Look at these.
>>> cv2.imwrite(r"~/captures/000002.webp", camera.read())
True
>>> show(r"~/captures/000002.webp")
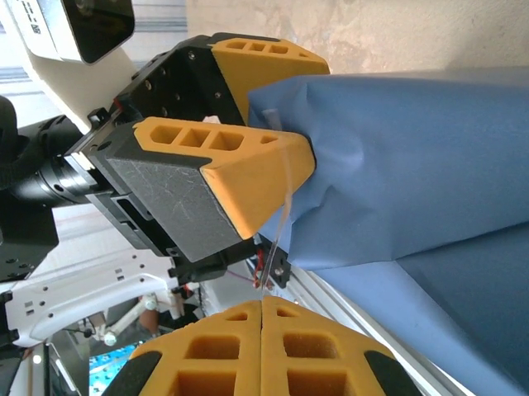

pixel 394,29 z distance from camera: 9.4 in.
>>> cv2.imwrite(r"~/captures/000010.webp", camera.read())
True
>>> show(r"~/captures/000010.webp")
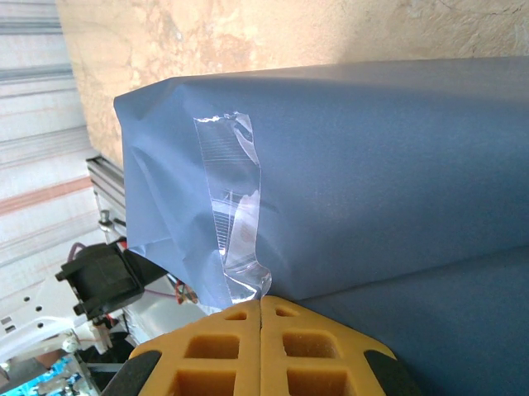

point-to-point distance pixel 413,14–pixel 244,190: 6.1 in.
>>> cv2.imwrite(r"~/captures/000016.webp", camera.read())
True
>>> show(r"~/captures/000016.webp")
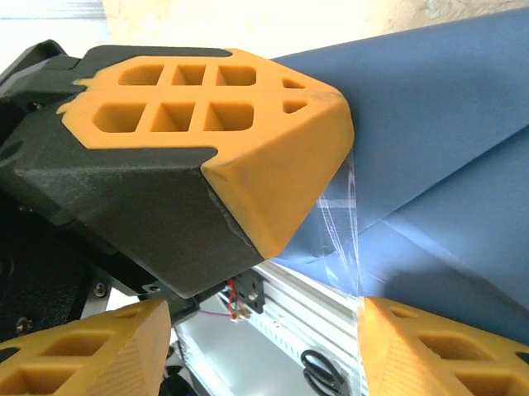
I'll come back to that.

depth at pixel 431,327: 2.9 in.
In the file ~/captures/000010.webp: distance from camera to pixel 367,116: 2.4 in.
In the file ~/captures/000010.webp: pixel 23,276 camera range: 26.9 in.
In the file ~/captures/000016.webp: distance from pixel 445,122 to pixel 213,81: 2.1 in.
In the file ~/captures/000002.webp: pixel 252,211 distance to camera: 4.5 in.
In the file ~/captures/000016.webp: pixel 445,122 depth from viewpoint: 2.6 in.
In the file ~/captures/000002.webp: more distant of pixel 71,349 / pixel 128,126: Pixel 71,349.
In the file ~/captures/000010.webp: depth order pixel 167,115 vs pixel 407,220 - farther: Pixel 167,115.
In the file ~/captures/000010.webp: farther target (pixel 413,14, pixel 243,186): Pixel 413,14.
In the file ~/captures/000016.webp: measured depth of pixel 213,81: 3.1 in.
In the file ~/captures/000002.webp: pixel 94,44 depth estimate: 5.2 in.
